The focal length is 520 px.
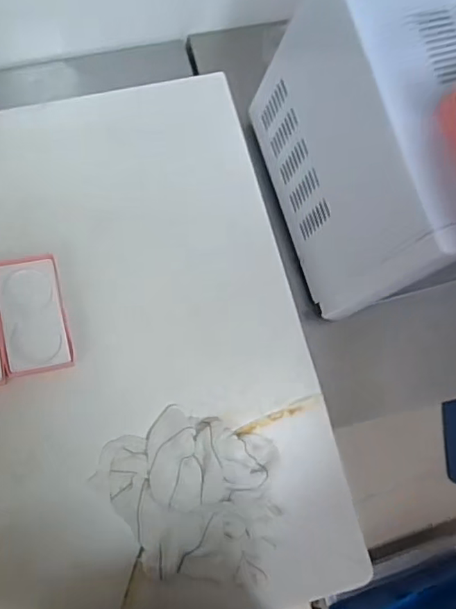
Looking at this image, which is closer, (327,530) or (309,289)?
(327,530)

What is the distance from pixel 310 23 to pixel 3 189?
1.276 feet

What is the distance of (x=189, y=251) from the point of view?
71.9 centimetres

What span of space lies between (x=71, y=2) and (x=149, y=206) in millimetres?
314

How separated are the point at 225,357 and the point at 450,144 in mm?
328

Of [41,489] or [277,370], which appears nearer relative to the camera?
[41,489]

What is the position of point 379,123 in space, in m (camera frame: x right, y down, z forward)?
(0.134, -0.163, 0.553)

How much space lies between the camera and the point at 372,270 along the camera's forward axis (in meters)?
0.620

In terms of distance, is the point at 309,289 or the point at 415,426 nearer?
the point at 309,289

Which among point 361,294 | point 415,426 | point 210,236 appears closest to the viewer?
point 361,294

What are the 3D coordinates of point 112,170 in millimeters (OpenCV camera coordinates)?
(-154, -170, 691)

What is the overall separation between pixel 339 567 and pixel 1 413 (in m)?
0.453

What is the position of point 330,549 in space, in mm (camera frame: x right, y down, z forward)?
(123, 306, 648)

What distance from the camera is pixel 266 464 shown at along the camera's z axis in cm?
64.4

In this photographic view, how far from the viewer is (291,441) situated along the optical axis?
67.3cm

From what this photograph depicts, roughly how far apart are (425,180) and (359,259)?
12.6 cm

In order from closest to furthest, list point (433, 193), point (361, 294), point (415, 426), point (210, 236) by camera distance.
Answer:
point (433, 193)
point (361, 294)
point (210, 236)
point (415, 426)

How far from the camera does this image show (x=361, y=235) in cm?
62.5

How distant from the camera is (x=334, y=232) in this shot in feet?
2.188

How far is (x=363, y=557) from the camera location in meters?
0.651

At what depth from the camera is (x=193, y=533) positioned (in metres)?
0.595

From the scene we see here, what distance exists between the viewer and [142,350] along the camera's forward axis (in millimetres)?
665

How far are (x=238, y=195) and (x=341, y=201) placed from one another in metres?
0.155
